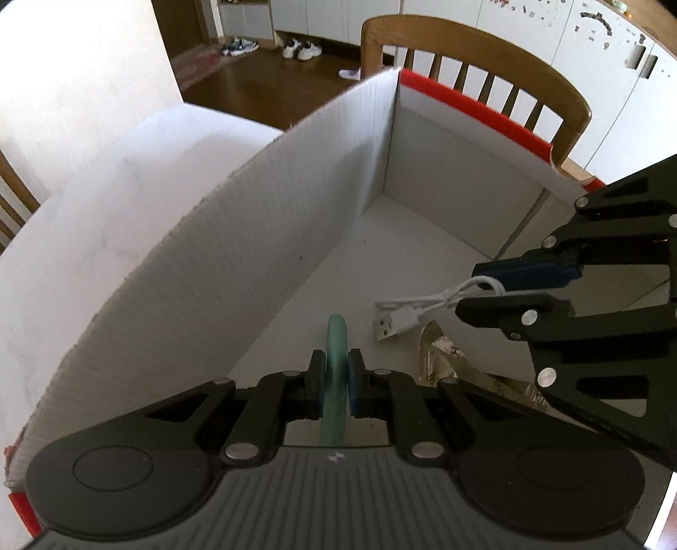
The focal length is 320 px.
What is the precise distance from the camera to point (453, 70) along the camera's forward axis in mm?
1299

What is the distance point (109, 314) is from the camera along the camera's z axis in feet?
0.272

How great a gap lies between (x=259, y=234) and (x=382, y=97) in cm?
10.0

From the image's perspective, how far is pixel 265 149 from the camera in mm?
109

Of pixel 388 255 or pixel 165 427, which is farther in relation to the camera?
pixel 388 255

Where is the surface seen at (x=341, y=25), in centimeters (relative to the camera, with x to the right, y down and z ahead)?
(3.5, -158.6, 147.7)

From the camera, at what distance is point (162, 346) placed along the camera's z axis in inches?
4.43

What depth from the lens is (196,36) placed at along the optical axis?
1.935 metres

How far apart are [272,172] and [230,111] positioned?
1787 millimetres

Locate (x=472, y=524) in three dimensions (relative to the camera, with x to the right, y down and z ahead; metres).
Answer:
(0.022, 0.040, 0.037)

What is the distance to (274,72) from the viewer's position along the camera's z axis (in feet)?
5.734

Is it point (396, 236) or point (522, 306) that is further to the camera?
point (396, 236)

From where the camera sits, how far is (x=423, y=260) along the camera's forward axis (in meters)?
0.212

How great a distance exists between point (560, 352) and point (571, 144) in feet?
1.792

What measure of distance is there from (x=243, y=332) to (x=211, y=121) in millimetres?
253

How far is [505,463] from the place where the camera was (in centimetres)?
5.0

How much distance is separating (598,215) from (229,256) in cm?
16.1

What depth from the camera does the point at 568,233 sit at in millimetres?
107

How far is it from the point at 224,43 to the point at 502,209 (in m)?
2.862

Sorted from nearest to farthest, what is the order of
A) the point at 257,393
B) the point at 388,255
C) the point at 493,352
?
the point at 257,393, the point at 493,352, the point at 388,255

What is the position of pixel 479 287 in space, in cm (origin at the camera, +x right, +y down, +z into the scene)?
(7.0, 0.2, 14.3)

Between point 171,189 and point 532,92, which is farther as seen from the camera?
point 532,92

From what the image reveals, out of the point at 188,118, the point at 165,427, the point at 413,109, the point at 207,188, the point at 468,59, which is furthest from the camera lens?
the point at 468,59
